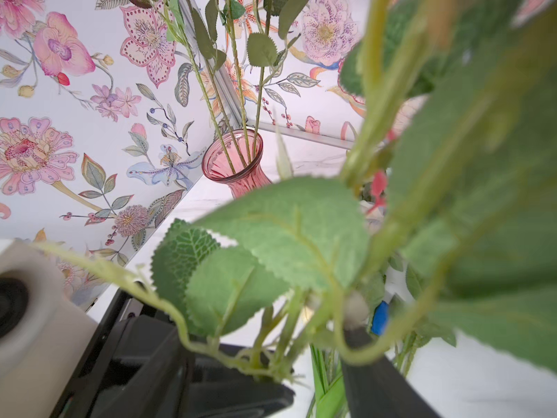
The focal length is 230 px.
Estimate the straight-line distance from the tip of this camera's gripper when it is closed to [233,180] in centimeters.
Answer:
25.7

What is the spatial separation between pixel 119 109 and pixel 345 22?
20.15 inches

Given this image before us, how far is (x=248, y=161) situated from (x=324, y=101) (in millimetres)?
313

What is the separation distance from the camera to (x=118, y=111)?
523 millimetres

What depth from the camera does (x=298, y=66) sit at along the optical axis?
1.696 feet

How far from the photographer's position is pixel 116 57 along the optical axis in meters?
0.486

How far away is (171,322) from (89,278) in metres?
0.643

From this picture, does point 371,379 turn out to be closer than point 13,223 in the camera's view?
Yes

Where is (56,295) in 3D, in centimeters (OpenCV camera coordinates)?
(-8.3, 3.0, 8.3)

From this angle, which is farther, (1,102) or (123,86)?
(123,86)

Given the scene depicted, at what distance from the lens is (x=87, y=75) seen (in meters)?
0.457

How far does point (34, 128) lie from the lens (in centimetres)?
42.1

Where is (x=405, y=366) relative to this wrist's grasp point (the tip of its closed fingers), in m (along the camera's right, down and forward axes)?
(0.173, 0.149, 0.233)

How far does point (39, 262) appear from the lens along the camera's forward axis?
0.076m

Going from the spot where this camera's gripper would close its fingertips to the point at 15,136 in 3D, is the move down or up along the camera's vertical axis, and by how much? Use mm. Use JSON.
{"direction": "up", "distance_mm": 174}

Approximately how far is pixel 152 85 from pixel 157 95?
23mm

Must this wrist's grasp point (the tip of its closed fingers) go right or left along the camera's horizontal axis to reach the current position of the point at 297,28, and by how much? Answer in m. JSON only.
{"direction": "right", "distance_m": 0.042}

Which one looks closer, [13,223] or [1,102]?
[1,102]

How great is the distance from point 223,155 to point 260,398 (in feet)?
1.031

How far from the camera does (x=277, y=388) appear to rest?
3.87 inches

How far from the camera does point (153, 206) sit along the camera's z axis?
67.4 centimetres

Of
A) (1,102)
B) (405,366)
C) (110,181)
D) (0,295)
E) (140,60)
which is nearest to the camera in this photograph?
(0,295)

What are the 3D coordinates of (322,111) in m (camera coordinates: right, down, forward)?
(0.107, -0.227, 0.579)

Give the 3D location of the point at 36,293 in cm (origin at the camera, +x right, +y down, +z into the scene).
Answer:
(-8.2, 2.7, 7.6)

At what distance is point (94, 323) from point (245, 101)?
72.4 centimetres

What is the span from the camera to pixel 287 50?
0.499 meters

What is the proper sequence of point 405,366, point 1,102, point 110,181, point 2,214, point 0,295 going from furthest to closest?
point 110,181, point 2,214, point 1,102, point 405,366, point 0,295
